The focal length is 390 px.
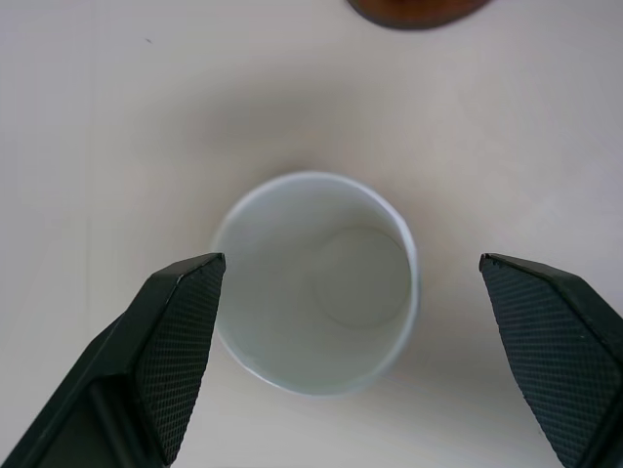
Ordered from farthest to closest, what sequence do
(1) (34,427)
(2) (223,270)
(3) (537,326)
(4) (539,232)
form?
(4) (539,232), (2) (223,270), (3) (537,326), (1) (34,427)

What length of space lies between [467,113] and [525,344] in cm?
14.5

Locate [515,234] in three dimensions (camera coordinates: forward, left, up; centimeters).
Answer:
(18.6, -9.9, 0.0)

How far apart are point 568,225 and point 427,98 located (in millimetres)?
93

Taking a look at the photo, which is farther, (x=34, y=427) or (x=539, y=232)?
(x=539, y=232)

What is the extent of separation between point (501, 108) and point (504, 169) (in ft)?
0.100

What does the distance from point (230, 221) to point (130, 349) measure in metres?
0.074

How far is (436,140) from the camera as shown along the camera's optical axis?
19.9 cm

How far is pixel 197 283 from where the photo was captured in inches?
3.29

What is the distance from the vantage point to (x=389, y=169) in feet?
0.672

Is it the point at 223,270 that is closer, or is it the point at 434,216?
the point at 223,270

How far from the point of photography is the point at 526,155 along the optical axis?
18.7 centimetres

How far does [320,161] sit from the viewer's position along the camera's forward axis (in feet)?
0.706

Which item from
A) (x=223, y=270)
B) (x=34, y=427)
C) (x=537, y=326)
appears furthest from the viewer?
(x=223, y=270)

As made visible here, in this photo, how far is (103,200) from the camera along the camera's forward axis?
274 mm

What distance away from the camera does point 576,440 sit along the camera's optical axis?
0.067 meters

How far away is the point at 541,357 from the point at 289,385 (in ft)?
0.241

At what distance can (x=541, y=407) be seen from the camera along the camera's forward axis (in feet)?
0.252

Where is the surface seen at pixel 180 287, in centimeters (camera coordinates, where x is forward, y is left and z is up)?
(7.4, 2.5, -1.0)

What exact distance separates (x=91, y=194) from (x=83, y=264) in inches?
2.00

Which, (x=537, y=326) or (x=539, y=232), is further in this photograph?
(x=539, y=232)

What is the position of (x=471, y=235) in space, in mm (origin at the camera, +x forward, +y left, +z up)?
(191, -79, -1)

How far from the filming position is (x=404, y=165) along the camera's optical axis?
20.3cm
